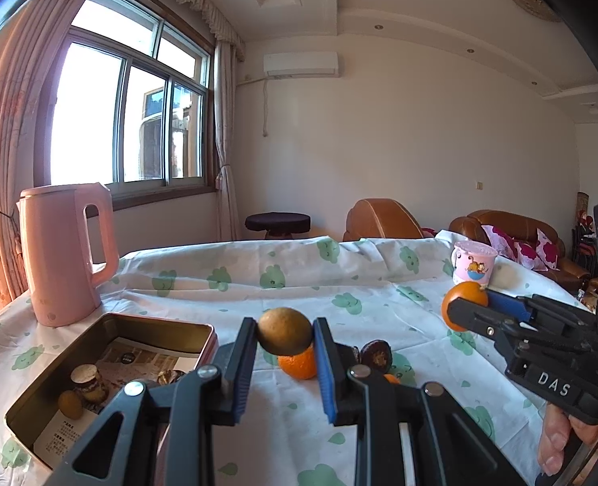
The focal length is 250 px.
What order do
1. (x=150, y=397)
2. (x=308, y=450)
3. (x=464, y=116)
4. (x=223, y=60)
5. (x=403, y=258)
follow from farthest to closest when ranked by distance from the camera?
1. (x=464, y=116)
2. (x=223, y=60)
3. (x=403, y=258)
4. (x=308, y=450)
5. (x=150, y=397)

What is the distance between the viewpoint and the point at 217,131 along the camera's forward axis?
2095 mm

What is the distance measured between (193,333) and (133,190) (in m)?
1.470

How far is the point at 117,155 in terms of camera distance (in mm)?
1089

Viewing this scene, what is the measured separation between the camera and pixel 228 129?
216.2 cm

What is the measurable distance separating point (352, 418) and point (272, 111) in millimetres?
2773

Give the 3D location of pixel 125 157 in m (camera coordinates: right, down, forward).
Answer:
(-1.083, -0.574, 1.202)

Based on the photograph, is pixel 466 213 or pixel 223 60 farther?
pixel 466 213

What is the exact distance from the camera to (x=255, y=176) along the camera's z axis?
255.0cm

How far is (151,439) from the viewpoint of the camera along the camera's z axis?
0.046m

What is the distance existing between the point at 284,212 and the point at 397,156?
1364 millimetres

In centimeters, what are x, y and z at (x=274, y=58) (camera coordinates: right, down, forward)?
(-22.6, -203.1, 211.3)

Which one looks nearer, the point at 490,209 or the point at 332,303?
the point at 332,303

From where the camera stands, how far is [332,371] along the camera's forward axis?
0.252 feet

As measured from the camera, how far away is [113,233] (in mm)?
313

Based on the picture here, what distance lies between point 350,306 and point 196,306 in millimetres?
230

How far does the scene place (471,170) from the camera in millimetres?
2255

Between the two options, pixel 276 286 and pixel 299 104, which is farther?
pixel 299 104

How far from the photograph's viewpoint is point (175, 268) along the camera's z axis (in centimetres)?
39.4

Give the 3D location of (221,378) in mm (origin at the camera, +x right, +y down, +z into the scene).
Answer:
(-26, 46, 72)

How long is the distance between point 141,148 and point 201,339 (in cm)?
168.8

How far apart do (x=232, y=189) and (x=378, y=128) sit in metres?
1.656

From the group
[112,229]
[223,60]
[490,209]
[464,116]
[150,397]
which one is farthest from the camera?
[490,209]
